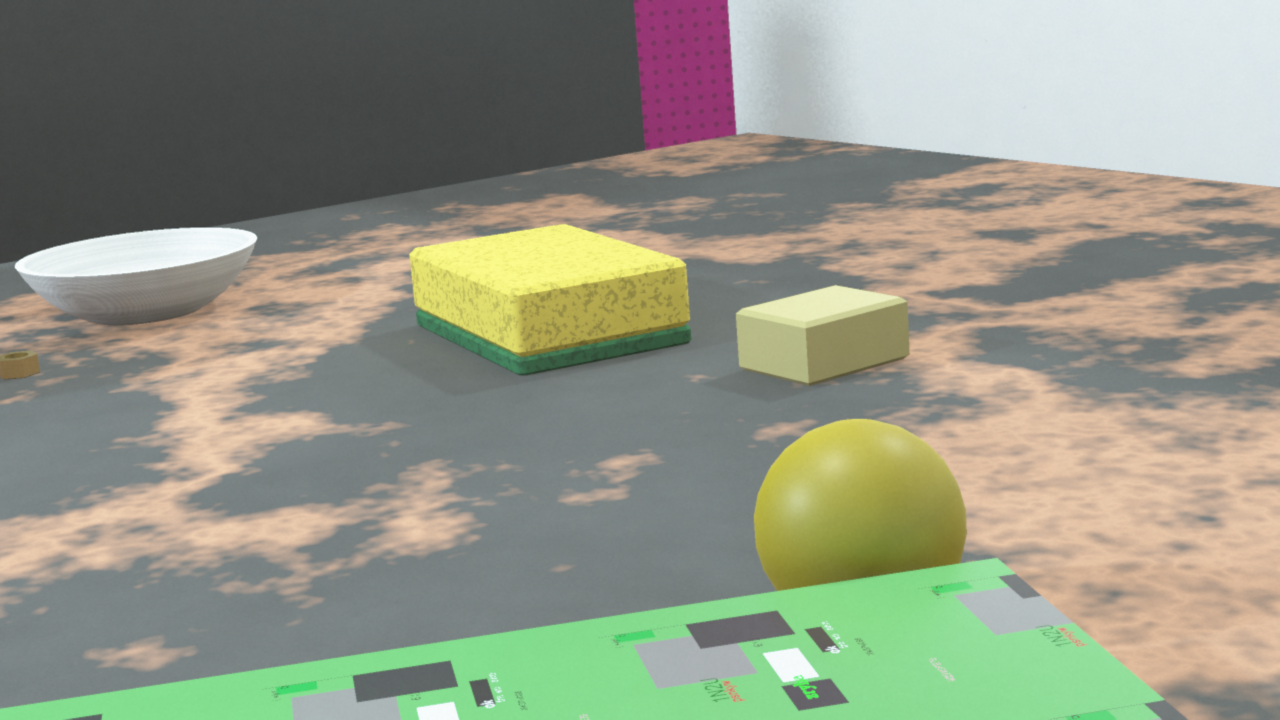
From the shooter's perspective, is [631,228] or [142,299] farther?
[631,228]

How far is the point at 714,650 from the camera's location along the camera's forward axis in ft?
1.106

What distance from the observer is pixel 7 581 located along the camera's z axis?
1.518ft

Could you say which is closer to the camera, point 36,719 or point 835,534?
point 36,719

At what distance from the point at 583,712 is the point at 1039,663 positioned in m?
0.076

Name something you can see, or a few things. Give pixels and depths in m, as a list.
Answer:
- nut (19, 365): 0.666 m
- block (822, 334): 0.575 m

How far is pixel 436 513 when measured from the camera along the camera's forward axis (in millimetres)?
488

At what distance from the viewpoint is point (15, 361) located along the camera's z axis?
26.20 inches

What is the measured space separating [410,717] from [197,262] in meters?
0.432

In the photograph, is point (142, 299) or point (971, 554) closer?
point (971, 554)

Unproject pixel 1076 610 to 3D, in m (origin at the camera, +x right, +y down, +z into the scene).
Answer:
(0.089, 0.051, 0.394)

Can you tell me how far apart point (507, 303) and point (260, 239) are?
324mm

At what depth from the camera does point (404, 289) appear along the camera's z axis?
765mm

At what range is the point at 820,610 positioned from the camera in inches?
13.83

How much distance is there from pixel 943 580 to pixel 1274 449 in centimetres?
16.2

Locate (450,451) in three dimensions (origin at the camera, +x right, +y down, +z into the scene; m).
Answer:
(-0.053, 0.026, 0.540)

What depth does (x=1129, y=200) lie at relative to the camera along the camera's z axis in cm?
82.9

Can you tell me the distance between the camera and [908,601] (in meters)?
0.352
